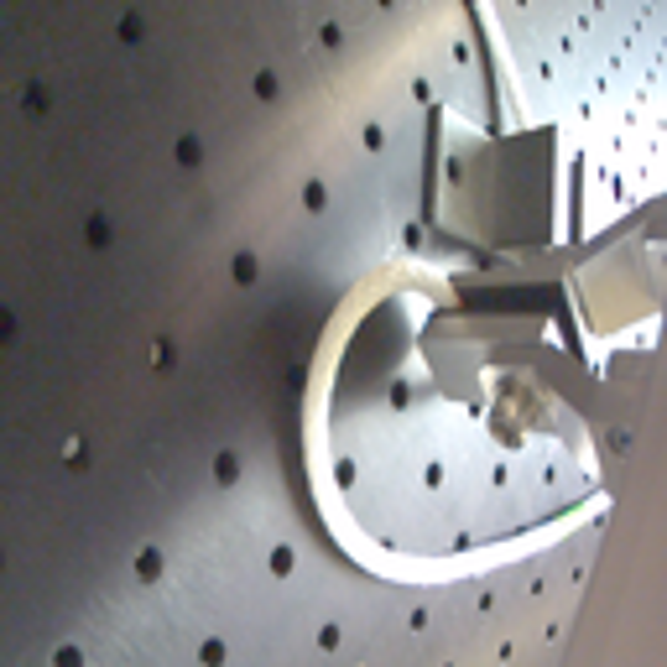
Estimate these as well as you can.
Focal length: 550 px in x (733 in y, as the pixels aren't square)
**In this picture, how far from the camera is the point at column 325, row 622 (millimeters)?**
138 millimeters

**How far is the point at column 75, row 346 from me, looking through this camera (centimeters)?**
10.2 centimeters

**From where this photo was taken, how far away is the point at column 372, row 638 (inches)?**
5.8 inches

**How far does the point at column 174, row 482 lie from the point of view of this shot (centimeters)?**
11.5 centimeters

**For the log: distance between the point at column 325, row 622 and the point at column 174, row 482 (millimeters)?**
53 millimeters

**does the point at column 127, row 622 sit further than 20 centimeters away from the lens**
No

